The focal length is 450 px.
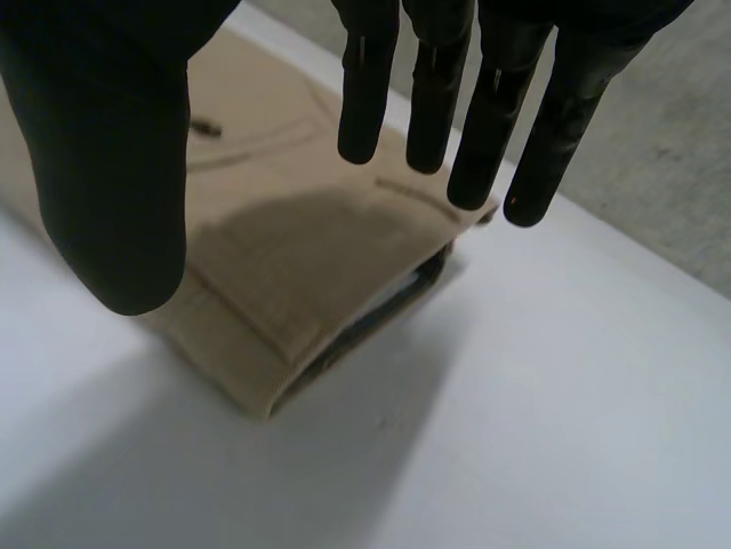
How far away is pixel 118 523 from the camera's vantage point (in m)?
0.105

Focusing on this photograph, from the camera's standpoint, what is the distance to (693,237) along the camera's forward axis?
1.882 ft

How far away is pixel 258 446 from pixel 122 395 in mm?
42

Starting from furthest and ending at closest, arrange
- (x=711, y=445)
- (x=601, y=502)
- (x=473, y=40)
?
(x=473, y=40), (x=711, y=445), (x=601, y=502)

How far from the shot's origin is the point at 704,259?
0.577 meters

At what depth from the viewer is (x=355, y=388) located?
0.171m

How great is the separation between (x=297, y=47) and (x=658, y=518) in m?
0.637

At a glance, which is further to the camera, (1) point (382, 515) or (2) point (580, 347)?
(2) point (580, 347)

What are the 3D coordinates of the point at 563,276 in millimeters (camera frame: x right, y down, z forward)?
(163, 4, 362)

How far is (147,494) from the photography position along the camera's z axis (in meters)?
0.113

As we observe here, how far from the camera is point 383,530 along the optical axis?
0.133 meters

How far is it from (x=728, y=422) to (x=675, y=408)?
0.051 meters

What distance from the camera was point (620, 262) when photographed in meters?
0.480

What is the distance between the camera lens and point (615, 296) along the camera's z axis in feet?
1.250

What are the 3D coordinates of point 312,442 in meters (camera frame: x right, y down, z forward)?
(-0.016, 0.056, 0.146)

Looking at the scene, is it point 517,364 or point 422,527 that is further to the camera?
point 517,364

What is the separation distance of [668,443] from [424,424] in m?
0.158

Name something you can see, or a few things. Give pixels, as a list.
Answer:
- waistband (353, 307)
